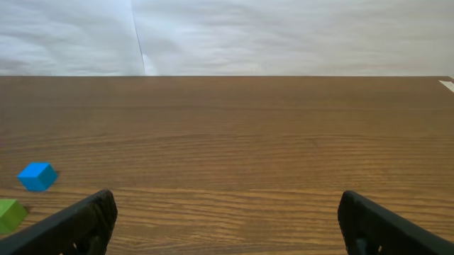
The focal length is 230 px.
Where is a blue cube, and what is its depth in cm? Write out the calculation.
Location: (37, 176)
Opposite edges: (27, 165), (49, 187)
Size in pixels = √((49 - 27)² + (187 - 165)²) = 31 px
Real size ≈ 4.1 cm
Distance = focal length · real size / size in pixels = 230 · 4.1 / 31 = 30.4 cm
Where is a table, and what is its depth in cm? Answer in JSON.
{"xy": [247, 121], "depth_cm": 43.6}
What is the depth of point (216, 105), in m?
0.49
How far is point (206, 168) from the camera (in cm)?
33.7
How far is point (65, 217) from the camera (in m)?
0.08
